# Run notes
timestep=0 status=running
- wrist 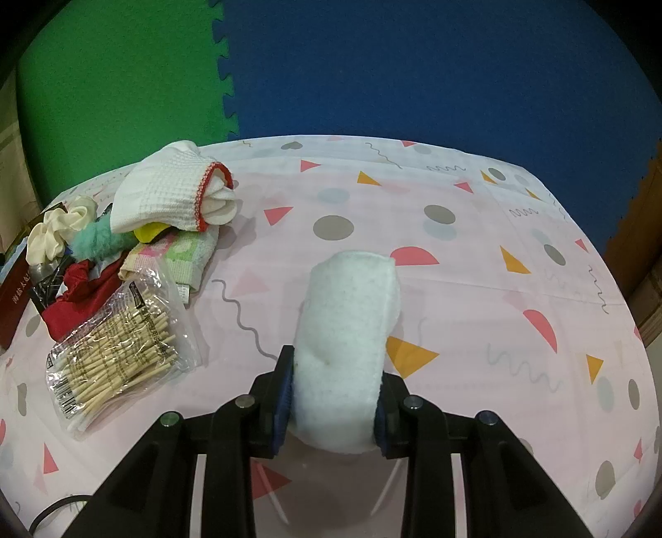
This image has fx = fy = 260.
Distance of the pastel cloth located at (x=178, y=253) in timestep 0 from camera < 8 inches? Yes
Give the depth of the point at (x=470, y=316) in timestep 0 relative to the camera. 5.5 inches
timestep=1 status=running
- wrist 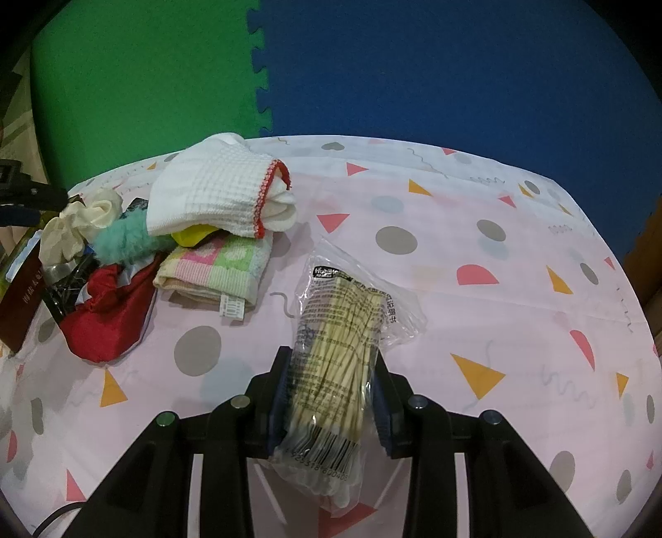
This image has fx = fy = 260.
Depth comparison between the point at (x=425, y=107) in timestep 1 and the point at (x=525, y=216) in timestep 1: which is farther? The point at (x=425, y=107) in timestep 1
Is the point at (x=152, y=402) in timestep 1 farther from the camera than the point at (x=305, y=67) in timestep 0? No
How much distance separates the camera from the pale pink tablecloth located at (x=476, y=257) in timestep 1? 6.7 inches
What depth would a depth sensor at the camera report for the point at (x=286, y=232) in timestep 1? 7.5 inches
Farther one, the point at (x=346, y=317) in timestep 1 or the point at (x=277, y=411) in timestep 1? The point at (x=346, y=317) in timestep 1
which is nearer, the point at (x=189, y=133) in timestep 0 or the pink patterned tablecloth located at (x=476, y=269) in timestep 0 The pink patterned tablecloth located at (x=476, y=269) in timestep 0
